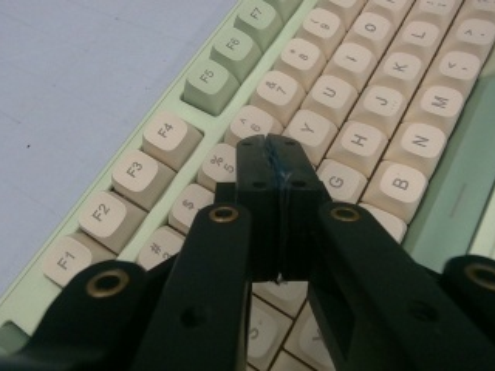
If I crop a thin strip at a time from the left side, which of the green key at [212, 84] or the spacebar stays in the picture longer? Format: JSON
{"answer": "the spacebar"}
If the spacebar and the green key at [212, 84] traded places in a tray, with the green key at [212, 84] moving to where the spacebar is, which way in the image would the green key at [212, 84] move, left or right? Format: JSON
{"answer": "right"}
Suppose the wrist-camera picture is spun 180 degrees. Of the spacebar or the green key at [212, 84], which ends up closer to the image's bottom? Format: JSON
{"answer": "the green key"}
